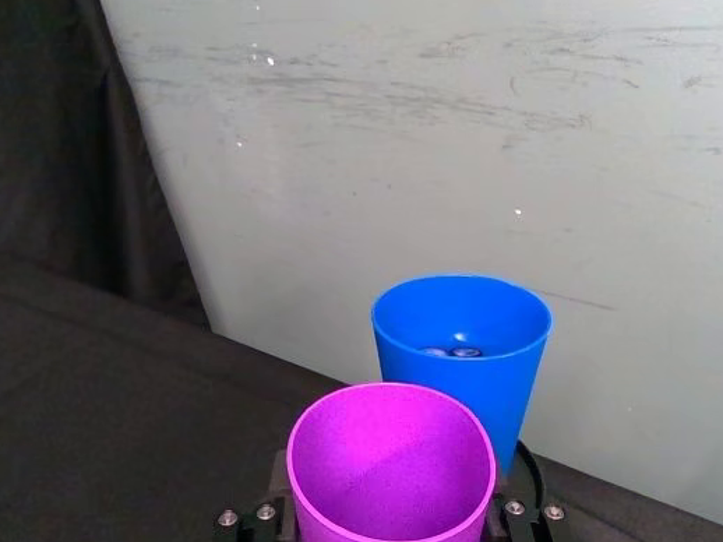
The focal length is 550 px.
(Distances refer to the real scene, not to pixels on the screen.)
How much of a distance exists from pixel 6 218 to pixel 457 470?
79.0 cm

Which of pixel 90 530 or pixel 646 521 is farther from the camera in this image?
pixel 90 530

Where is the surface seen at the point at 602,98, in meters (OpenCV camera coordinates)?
(0.209, -0.150, 0.487)

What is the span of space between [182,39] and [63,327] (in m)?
0.433

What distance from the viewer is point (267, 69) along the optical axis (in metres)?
0.688

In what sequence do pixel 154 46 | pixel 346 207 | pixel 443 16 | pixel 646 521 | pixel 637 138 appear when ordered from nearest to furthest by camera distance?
1. pixel 646 521
2. pixel 637 138
3. pixel 443 16
4. pixel 346 207
5. pixel 154 46

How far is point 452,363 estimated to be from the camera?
0.195 meters

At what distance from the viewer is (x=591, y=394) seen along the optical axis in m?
0.638

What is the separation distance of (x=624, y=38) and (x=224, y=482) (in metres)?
0.461

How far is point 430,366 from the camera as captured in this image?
199 millimetres

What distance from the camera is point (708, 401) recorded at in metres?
0.561

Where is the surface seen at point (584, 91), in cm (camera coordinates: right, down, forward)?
(19.6, -15.8, 49.4)

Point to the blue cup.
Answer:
(458, 352)

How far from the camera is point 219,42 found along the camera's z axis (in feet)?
2.337

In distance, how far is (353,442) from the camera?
145 millimetres

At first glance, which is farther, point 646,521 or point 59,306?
point 59,306

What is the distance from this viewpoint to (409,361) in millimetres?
203

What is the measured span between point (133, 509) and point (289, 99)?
20.03 inches

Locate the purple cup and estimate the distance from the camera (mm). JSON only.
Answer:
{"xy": [388, 491], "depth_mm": 150}
